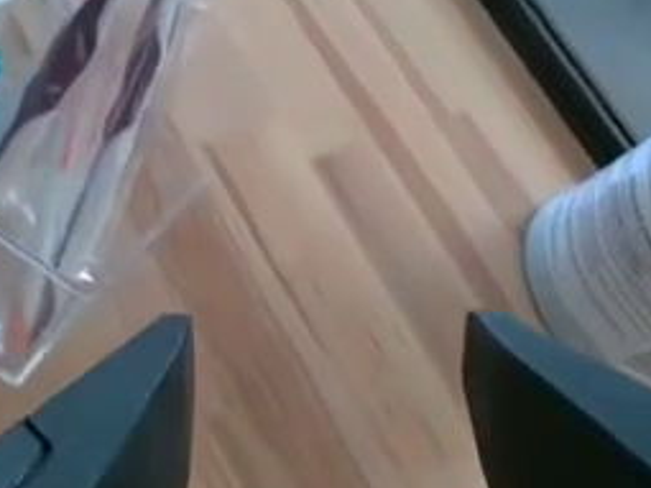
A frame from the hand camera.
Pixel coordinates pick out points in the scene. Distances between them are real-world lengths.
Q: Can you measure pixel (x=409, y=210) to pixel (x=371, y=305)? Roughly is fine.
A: Approx. 57 mm
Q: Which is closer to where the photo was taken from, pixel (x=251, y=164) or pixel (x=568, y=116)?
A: Pixel (x=251, y=164)
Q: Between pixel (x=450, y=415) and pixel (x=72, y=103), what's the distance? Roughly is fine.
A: Approx. 205 mm
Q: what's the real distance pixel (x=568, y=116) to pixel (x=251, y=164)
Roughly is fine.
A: Approx. 213 mm
